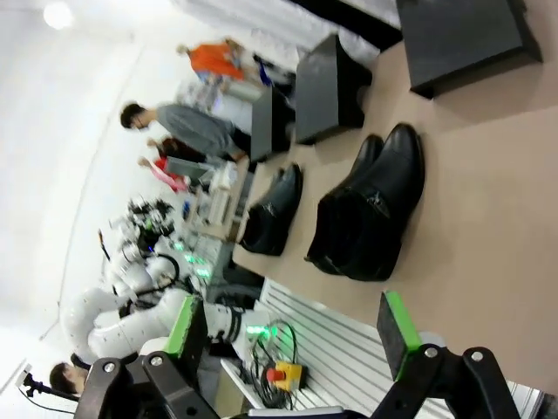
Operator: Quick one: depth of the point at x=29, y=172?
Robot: It's about 3.526 m away.
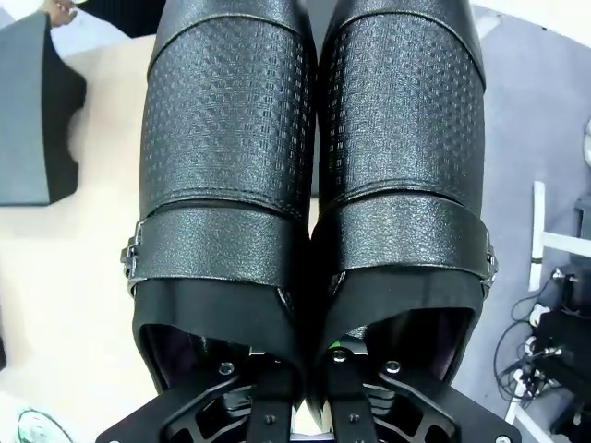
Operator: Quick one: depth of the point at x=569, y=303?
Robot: It's about 1.103 m away.
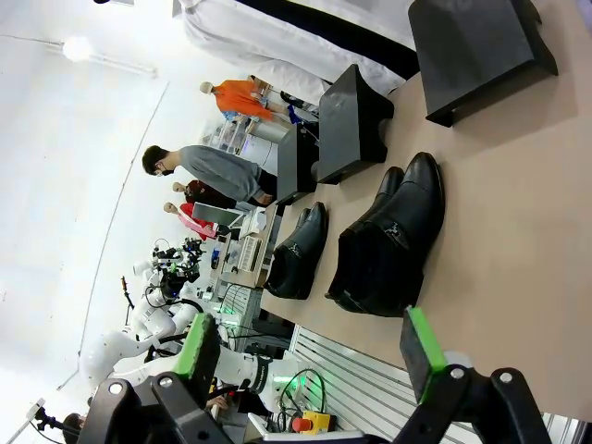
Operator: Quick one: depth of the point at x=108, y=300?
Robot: It's about 4.159 m away.
